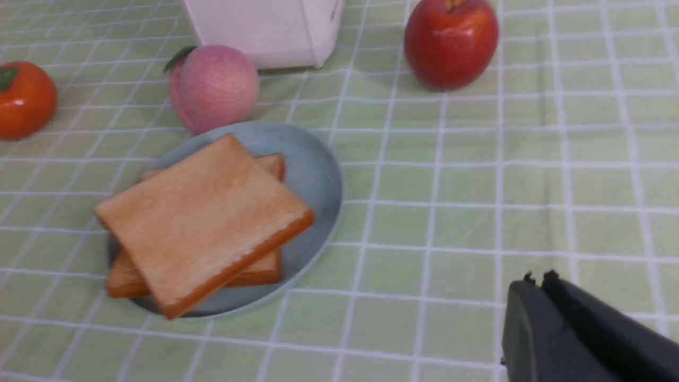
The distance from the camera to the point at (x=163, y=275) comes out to three hundred ten millimetres.
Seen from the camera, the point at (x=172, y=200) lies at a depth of three hundred fifty-five millimetres.
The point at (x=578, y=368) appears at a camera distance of eighty-four millimetres.
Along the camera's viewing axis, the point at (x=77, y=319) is three hundred fifty-five millimetres out.
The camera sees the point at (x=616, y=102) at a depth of three hundred ninety-two millimetres.
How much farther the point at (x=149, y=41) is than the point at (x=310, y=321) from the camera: two hundred sixty millimetres.
